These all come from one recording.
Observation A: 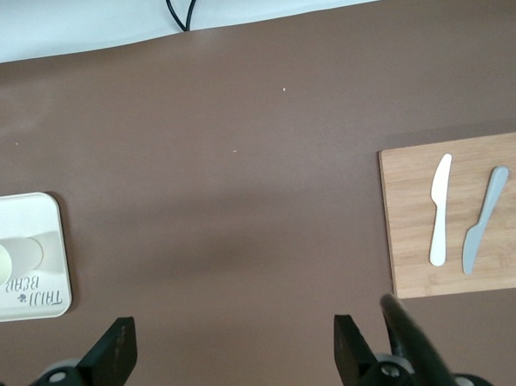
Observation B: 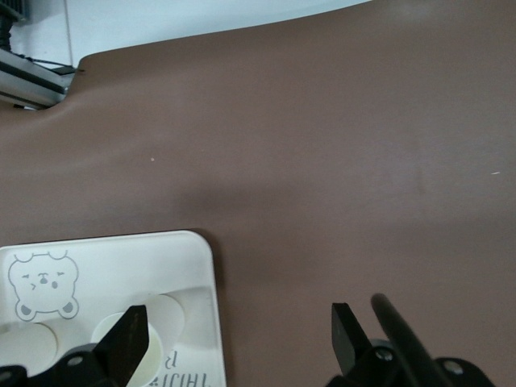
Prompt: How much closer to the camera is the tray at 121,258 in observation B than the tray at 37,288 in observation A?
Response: 7.9 inches

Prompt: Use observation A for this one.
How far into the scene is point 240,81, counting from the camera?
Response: 21.5 inches

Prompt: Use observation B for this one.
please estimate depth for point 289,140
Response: 14.1 inches

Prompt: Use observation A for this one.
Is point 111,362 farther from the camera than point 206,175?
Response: No

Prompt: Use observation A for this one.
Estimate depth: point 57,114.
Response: 22.5 inches

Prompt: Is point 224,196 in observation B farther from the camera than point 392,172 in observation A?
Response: No

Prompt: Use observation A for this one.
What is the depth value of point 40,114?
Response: 22.6 inches

